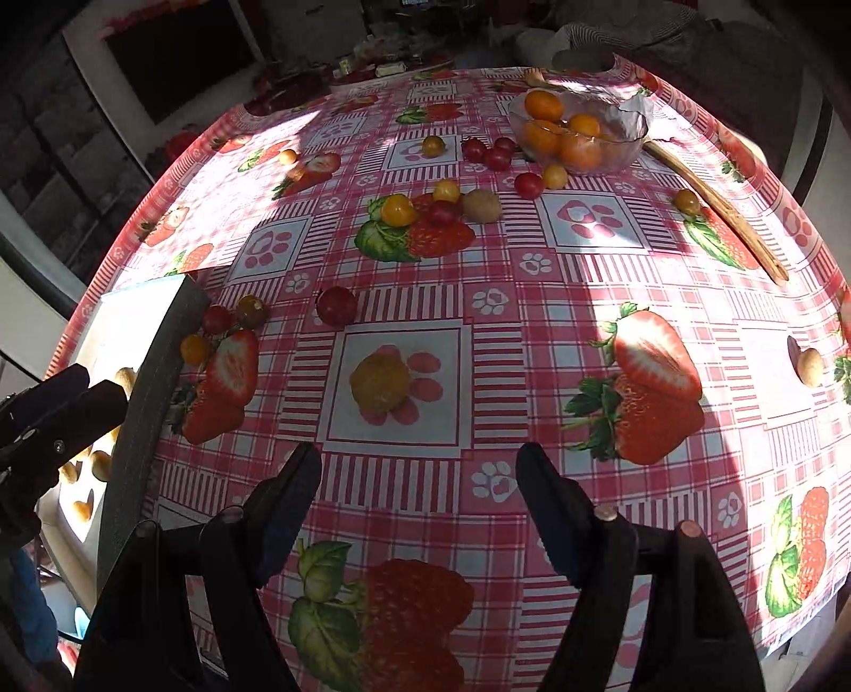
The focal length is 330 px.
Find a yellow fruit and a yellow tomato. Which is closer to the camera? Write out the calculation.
Yellow fruit: pixel (379, 380), depth ~ 14.3 cm
Yellow tomato: pixel (397, 209), depth ~ 20.3 cm
Depths: 14.3 < 20.3
Closer: yellow fruit
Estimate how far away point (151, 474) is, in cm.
16.6
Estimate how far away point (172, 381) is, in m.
0.194
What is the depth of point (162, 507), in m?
0.153
